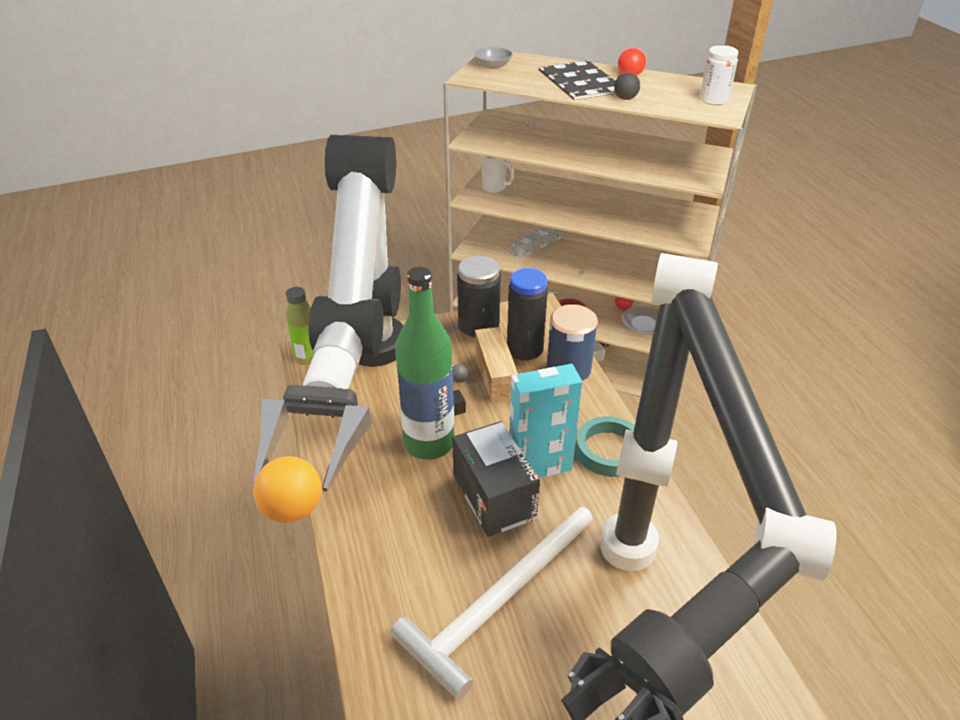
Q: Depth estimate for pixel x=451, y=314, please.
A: 54.9 inches
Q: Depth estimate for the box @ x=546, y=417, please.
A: 40.3 inches
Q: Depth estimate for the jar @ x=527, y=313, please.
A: 48.3 inches
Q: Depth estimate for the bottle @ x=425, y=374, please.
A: 40.2 inches
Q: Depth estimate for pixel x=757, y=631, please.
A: 36.3 inches
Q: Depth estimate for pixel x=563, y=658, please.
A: 35.3 inches
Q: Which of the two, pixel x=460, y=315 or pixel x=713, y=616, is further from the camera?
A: Pixel x=460, y=315
